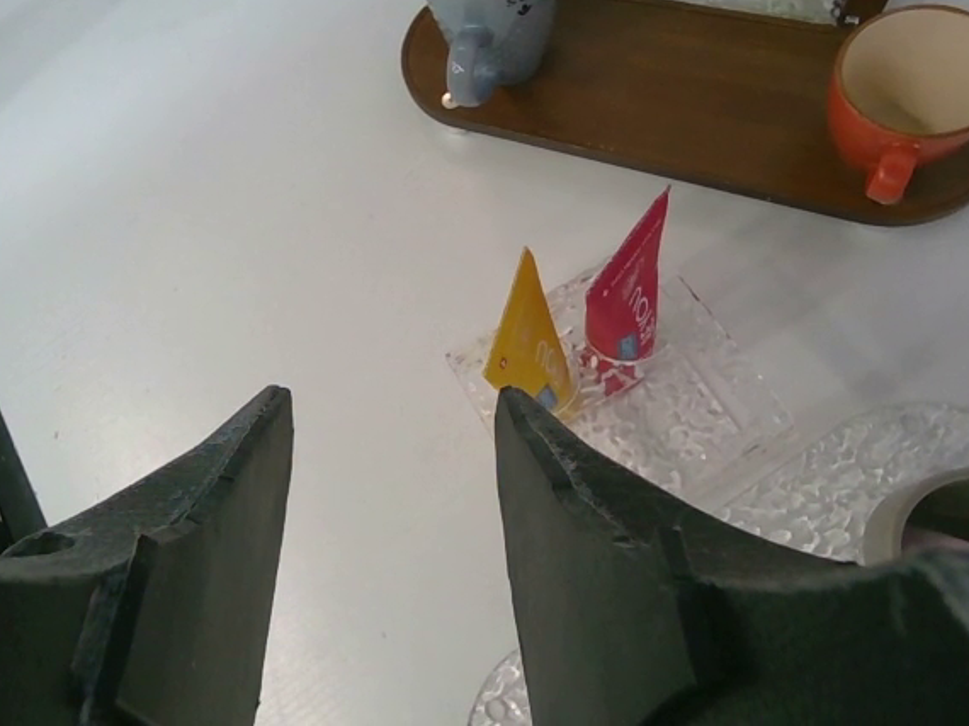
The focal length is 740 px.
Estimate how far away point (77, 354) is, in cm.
45.3
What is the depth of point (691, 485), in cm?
34.3
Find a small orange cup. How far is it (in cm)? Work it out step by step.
Pixel: (923, 79)
Edge pixels: (861, 25), (961, 146)
Size in pixels = sqrt((961 - 861)**2 + (146 - 25)**2) = 157 px
True size ~ 6.5 cm
Depth = focal length * true size / size in pixels = 740 * 6.5 / 157 = 30.6 cm
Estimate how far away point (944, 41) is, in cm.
30.3
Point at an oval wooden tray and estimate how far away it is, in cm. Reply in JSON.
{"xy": [674, 92], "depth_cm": 38.5}
